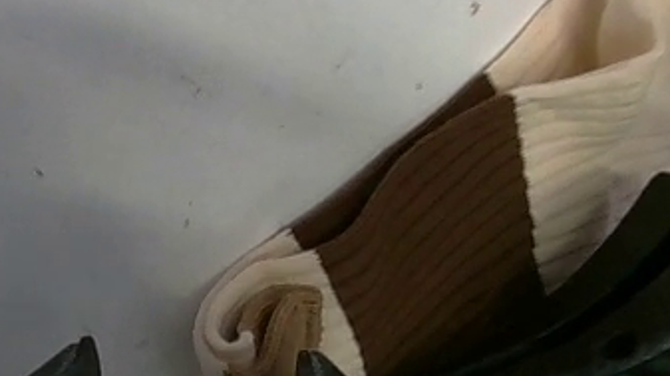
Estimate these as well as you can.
is the gripper right of the sock @ column 442, row 245
Answer yes or no. No
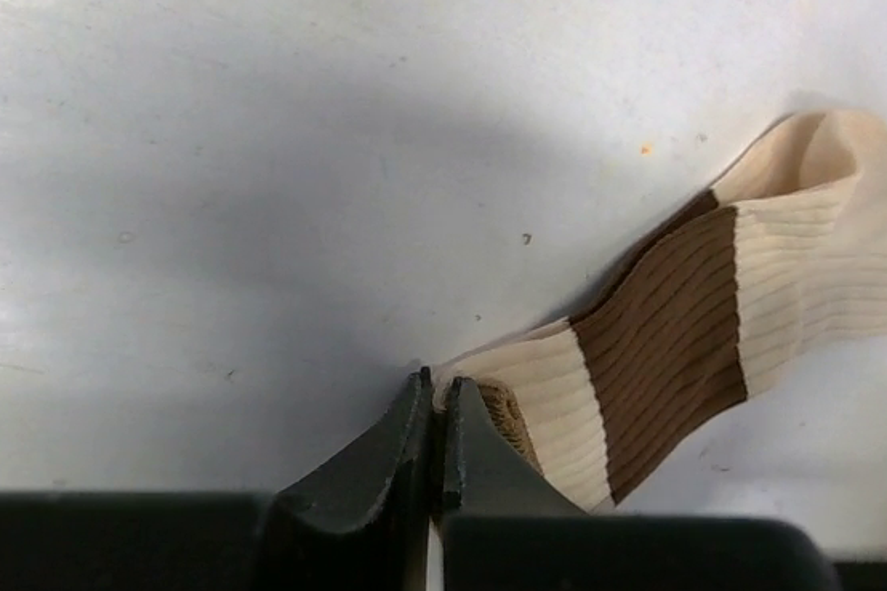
is the gripper right of the sock @ column 836, row 234
Answer yes or no. No
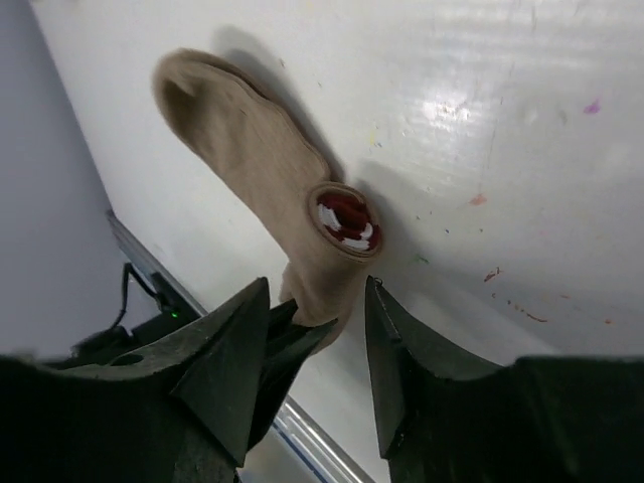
is the gripper right of the brown sock @ column 219, row 111
Answer yes or no. Yes
